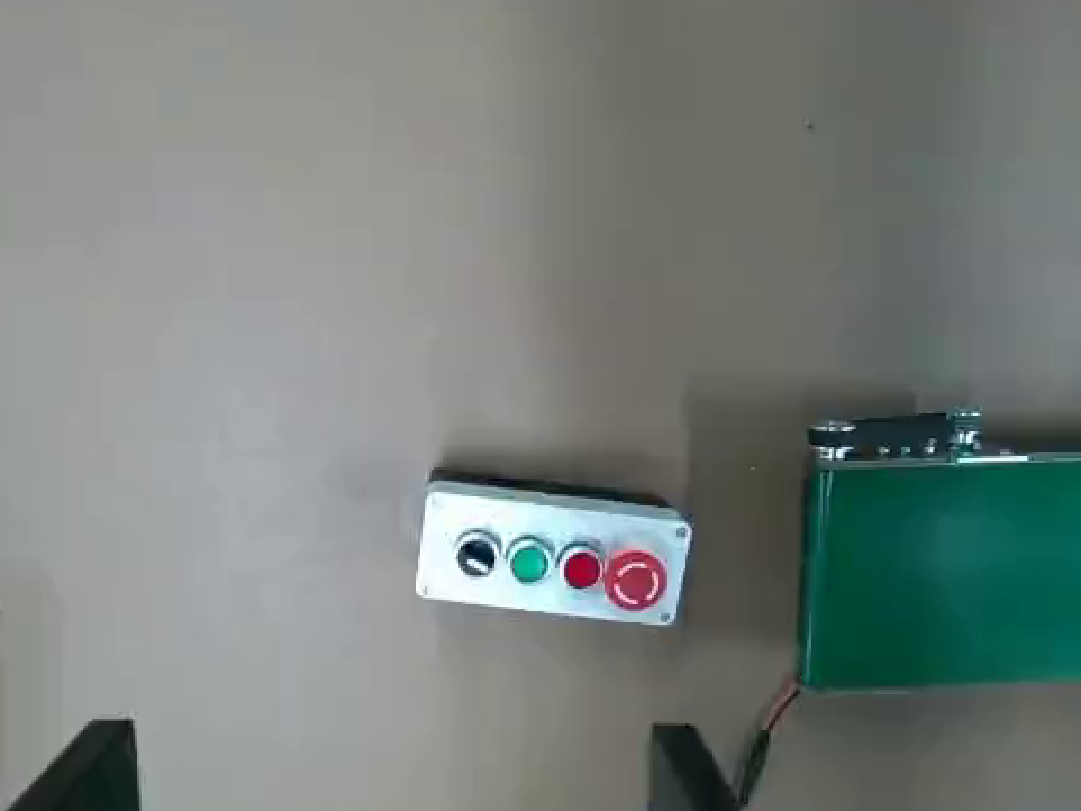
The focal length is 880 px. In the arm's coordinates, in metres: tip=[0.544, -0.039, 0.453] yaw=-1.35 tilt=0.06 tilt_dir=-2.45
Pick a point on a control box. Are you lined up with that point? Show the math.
Control box: at (549, 549)
Spot straight below the gripper: (427, 409)
Gap right in the image ≈ 0.077 m
Gap up in the image ≈ -0.081 m
Image right, in the arm's axes = (cos(yaw), sin(yaw)) = (cos(-1.35), sin(-1.35)) = (0.219, -0.976)
Image up, in the arm's axes = (-sin(yaw), cos(yaw)) = (0.976, 0.219)
Move = gap right × image right + gap up × image up = 0.077 × (0.219, -0.976) + (-0.081) × (0.976, 0.219) = (-0.062, -0.093) m
Target = tip + move = (0.544, -0.039) + (-0.062, -0.093) = (0.482, -0.132) m
Distance to move = √((-0.062)² + (-0.093)²) = 0.112 m
Lined up (within 0.02 m)? 0.112 ≥ 0.02, so no
